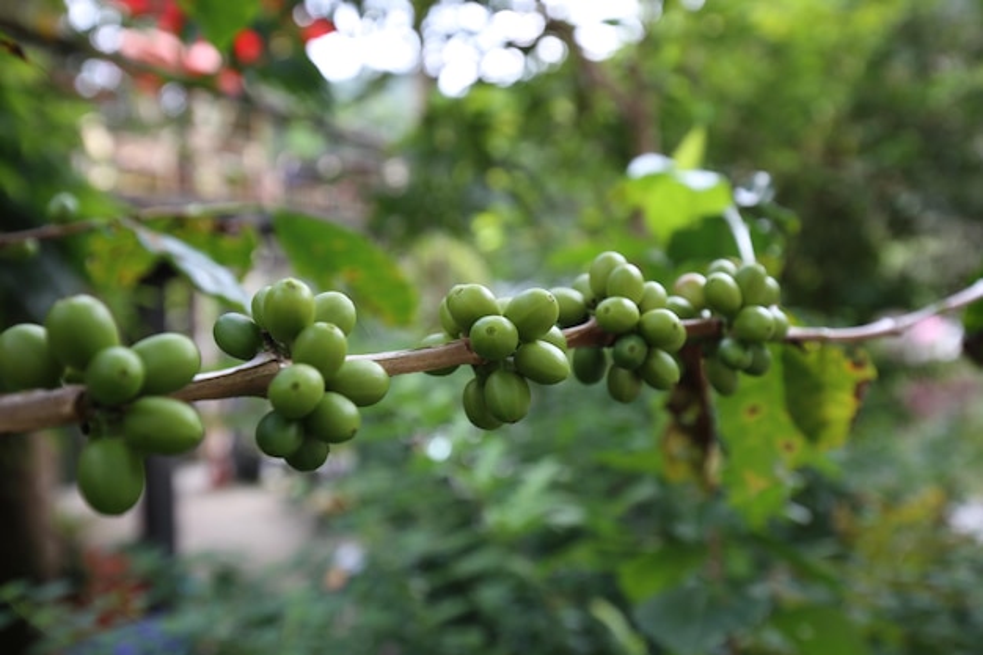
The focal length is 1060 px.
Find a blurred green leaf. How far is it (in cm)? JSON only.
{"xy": [346, 264], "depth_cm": 41.4}
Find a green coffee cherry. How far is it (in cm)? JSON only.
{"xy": [162, 426], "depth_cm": 19.1}
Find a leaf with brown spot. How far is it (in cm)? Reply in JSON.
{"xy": [825, 390], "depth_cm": 31.7}
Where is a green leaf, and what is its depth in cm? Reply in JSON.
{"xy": [787, 423], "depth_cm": 35.2}
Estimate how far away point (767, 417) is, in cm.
35.1
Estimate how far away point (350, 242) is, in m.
0.41
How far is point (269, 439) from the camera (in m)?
0.20
